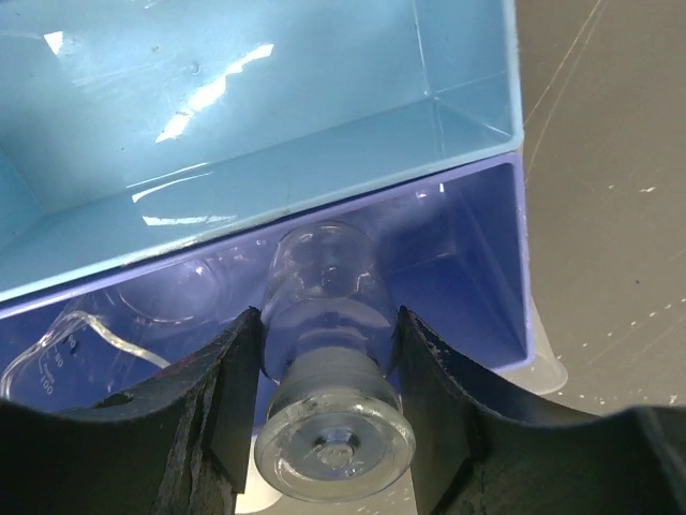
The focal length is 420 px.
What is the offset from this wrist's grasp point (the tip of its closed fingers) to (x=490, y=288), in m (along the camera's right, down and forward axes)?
(0.056, -0.011, 0.000)

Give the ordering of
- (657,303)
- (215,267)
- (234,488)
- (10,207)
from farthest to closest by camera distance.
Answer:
1. (657,303)
2. (215,267)
3. (10,207)
4. (234,488)

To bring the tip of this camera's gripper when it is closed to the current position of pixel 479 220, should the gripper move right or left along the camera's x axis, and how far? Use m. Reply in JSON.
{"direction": "right", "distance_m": 0.050}

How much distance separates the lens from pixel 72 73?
0.142 meters

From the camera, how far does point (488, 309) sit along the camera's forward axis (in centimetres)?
15.5

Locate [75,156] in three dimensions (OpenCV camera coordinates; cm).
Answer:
(-10.0, -3.9, 15.5)

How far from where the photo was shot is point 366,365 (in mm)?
109

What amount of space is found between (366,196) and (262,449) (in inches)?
2.51

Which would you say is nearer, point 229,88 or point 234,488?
point 234,488

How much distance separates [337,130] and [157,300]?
0.112 meters

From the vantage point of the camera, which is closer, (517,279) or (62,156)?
(517,279)

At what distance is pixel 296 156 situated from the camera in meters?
0.138

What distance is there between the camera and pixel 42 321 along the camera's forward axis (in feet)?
0.480

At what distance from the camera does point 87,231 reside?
0.131 m

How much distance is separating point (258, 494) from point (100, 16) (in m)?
0.213

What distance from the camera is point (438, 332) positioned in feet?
0.510

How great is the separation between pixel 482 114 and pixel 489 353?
0.078 meters

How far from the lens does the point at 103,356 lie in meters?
0.172

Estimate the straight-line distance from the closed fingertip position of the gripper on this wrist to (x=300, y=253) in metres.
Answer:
0.026

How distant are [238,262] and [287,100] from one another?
7.2 cm

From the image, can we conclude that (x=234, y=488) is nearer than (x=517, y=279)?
Yes

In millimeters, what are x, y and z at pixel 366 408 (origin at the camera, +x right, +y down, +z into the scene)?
(5, 33, 95)

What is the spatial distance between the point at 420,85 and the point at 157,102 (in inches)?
3.78

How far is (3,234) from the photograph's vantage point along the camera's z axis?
0.463 ft

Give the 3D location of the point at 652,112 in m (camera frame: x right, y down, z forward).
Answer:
(0.130, -0.063, 0.174)

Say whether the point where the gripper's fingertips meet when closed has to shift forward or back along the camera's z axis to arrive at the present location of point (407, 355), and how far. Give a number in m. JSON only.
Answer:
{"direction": "back", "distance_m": 0.031}

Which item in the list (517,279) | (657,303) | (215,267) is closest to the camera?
(517,279)
